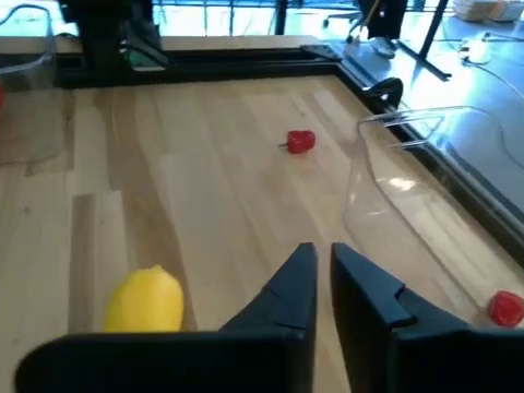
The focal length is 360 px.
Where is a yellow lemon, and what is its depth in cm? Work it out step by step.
Position in the image: (145, 300)
Endpoints: (109, 299), (183, 299)
Size in pixels = 183 - 109 = 74 px
Actual size ~ 4.8 cm
Depth = focal length * actual size / size in pixels = 360 * 4.8 / 74 = 23.4 cm
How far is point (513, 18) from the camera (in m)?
4.256
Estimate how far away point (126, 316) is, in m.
0.225
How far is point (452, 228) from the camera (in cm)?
38.8
